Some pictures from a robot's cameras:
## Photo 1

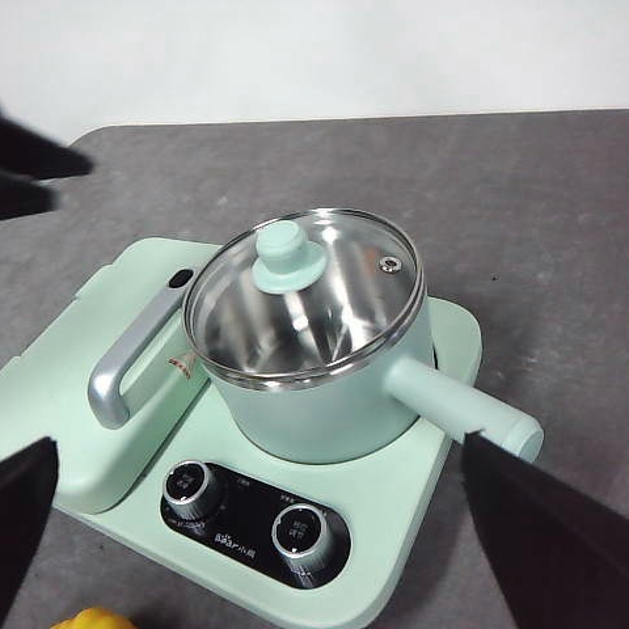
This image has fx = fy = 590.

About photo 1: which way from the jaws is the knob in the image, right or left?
Left

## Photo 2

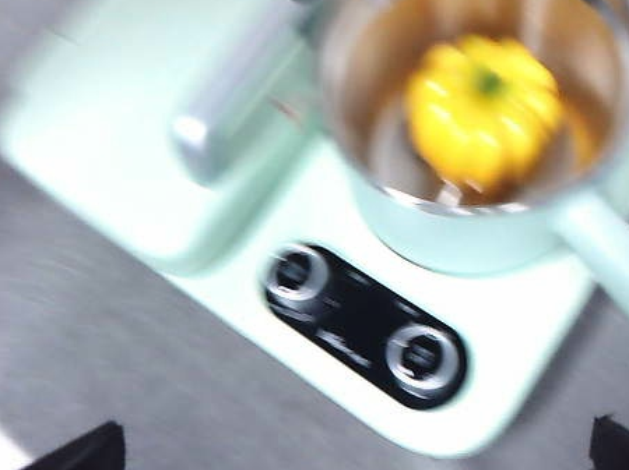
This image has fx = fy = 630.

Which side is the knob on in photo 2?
Right

